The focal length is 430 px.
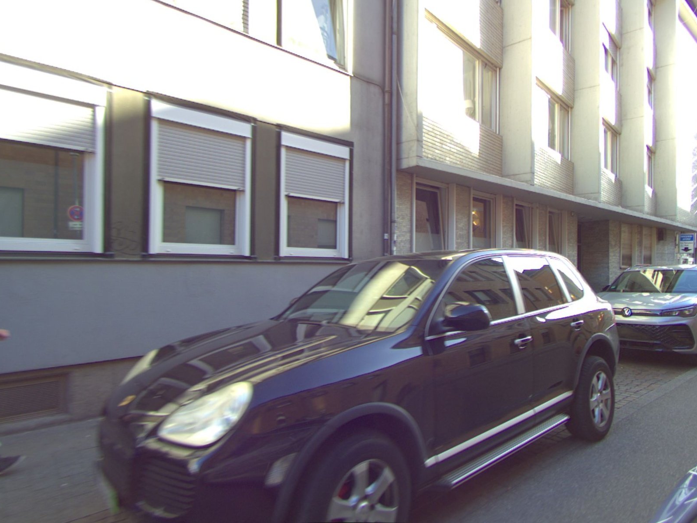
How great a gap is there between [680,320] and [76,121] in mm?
8400

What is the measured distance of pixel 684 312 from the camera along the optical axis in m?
6.66

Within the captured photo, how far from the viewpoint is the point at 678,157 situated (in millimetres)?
15844

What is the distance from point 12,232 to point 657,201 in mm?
18802

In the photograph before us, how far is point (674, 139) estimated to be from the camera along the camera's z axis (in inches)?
627

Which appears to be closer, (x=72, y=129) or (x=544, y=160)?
(x=72, y=129)

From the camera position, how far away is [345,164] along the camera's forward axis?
6.37 metres

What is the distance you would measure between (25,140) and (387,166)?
14.8 ft

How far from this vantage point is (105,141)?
14.3 feet

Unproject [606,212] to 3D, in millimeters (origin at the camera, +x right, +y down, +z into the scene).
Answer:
(7786, -1416, 12898)

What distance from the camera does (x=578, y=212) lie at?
12258mm

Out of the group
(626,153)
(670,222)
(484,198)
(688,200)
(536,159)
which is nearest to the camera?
(536,159)

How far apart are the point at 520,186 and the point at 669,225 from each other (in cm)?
1174

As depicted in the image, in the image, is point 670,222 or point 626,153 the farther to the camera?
point 670,222

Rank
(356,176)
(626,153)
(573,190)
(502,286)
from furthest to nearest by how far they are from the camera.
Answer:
1. (626,153)
2. (573,190)
3. (356,176)
4. (502,286)

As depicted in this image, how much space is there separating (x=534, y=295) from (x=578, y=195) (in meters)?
8.30

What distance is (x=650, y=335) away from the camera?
6.89 meters

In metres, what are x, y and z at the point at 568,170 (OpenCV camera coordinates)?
(5.80, -2.30, 11.27)

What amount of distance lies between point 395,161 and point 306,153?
5.28 ft

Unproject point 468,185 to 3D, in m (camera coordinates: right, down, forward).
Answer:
(2.38, -1.44, 8.47)

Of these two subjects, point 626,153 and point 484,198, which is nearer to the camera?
point 484,198

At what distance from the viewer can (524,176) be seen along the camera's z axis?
909cm

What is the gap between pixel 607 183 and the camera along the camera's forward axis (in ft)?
40.6
